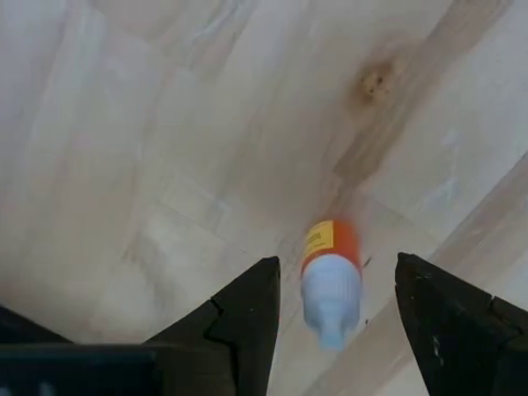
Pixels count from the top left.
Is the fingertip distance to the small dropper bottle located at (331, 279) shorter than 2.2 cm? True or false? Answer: true
